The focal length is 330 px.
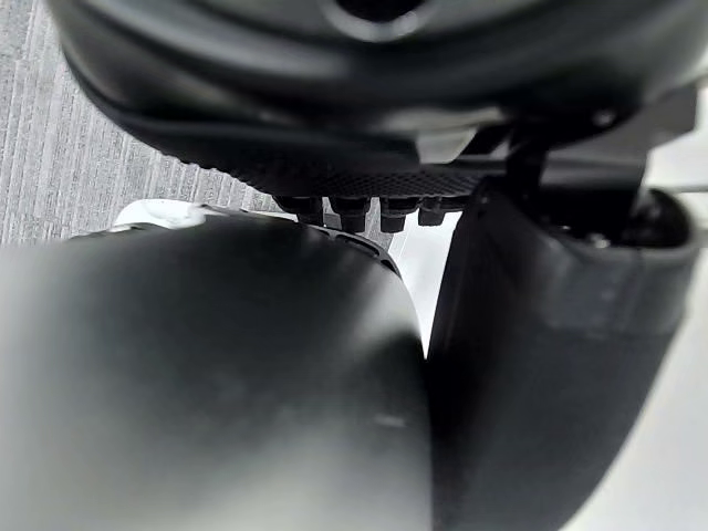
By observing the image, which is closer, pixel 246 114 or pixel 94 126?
pixel 246 114

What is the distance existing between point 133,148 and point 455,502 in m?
0.691

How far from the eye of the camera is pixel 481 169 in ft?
0.216

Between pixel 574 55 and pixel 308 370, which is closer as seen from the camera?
pixel 574 55

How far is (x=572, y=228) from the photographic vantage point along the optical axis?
0.160 ft

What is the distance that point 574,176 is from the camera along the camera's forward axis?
4.8cm

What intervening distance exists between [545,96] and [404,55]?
20 millimetres

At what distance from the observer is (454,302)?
6.5 cm

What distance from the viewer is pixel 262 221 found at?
0.336ft

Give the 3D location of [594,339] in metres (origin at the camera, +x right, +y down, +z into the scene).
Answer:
(0.030, 0.008, 0.045)

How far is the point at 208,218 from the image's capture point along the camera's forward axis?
9.8 cm

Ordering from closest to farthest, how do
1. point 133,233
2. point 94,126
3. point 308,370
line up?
1. point 308,370
2. point 133,233
3. point 94,126

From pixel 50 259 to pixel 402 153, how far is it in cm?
7.6

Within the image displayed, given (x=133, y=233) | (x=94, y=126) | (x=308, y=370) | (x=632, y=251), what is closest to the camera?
(x=632, y=251)

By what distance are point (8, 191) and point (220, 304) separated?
0.756 meters

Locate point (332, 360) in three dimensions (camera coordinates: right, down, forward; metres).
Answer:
(-0.008, 0.016, 0.069)

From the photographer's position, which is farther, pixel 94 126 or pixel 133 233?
pixel 94 126

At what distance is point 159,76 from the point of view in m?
0.047

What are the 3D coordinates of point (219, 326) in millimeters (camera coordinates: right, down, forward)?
(-30, 9, 65)

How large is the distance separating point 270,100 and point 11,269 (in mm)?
63

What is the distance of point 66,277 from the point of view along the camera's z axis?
0.213 ft

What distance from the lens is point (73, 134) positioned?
532mm

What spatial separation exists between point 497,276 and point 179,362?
0.056 meters
